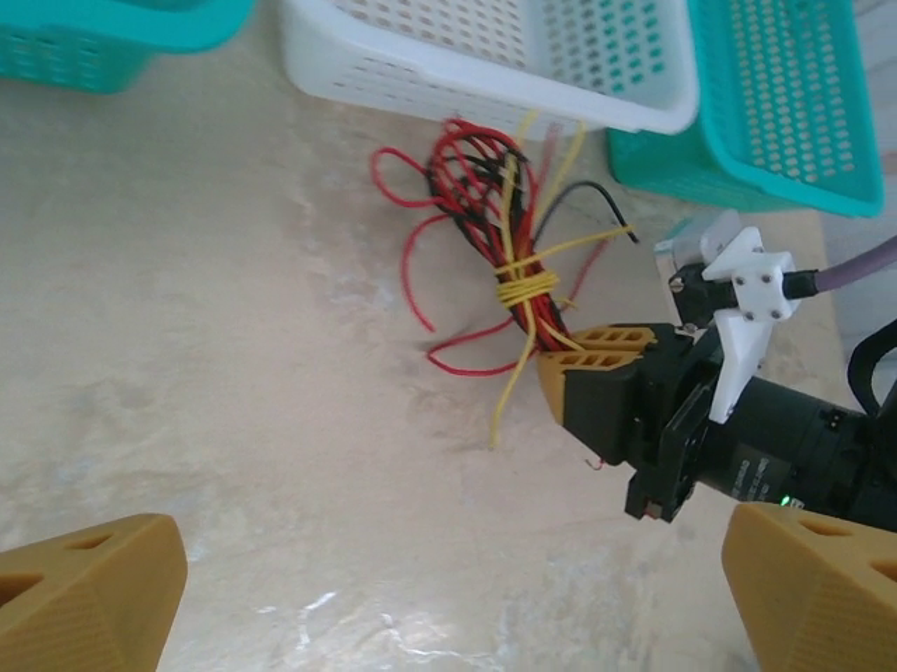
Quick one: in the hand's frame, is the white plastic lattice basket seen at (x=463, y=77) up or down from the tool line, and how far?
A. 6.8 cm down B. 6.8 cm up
B.

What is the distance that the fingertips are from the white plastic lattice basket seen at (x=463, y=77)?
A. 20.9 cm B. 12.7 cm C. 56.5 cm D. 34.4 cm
A.

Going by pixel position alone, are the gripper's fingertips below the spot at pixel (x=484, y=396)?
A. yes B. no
A.

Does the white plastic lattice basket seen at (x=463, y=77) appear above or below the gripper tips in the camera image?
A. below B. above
B.

